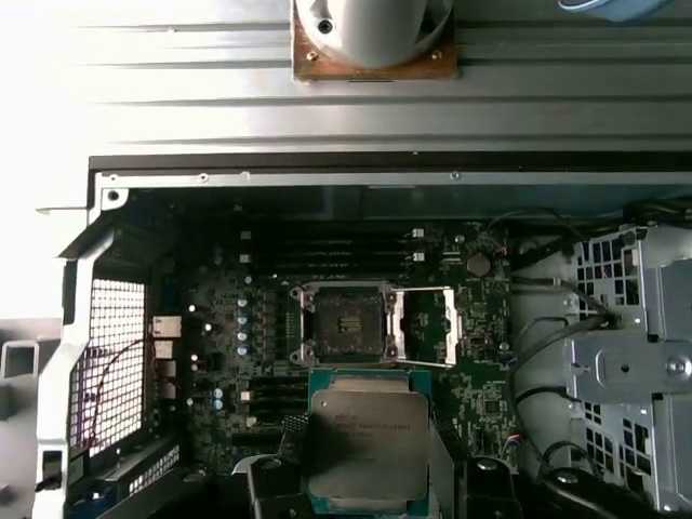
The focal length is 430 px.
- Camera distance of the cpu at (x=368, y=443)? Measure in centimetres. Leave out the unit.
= 15.2
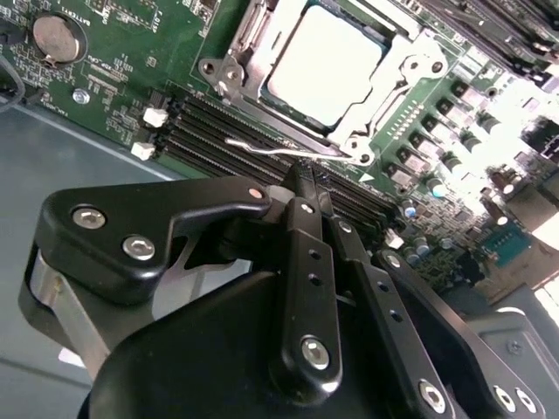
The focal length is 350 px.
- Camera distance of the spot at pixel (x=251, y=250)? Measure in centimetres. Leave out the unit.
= 11.0
